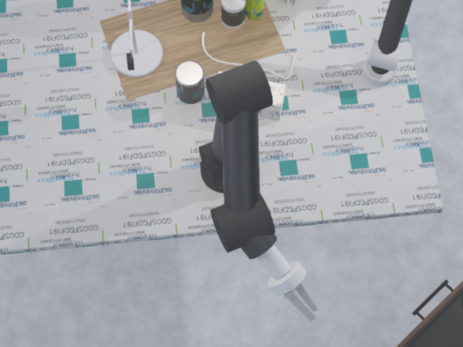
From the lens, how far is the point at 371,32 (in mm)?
2538

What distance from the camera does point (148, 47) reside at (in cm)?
249.7

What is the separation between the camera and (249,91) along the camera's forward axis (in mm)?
1788

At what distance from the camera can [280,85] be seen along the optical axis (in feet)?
7.79

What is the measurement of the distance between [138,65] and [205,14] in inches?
9.04

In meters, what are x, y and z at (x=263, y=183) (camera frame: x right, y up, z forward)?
(0.082, -0.027, 2.374)

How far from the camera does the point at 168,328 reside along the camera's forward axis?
9.876 ft

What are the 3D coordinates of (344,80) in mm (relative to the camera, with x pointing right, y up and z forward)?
(302, 248, 2484)

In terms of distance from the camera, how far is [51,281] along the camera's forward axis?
3.06 m

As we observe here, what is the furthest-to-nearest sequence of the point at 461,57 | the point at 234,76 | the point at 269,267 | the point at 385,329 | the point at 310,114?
the point at 461,57
the point at 385,329
the point at 310,114
the point at 269,267
the point at 234,76

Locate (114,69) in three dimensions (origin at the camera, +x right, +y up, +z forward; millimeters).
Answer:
(-312, 280, 2489)

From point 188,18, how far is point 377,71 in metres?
0.53

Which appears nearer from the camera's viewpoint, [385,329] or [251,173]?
[251,173]

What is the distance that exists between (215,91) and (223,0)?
731 mm

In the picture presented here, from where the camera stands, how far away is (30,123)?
2.43 metres

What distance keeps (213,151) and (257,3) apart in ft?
1.61

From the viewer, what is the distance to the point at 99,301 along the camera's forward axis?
9.973 ft

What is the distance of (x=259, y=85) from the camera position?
70.51 inches

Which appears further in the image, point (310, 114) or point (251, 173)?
point (310, 114)

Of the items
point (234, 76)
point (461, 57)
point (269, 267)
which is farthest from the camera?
point (461, 57)

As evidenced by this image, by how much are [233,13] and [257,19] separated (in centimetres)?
10.5

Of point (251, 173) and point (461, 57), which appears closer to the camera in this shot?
point (251, 173)

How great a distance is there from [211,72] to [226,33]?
126mm
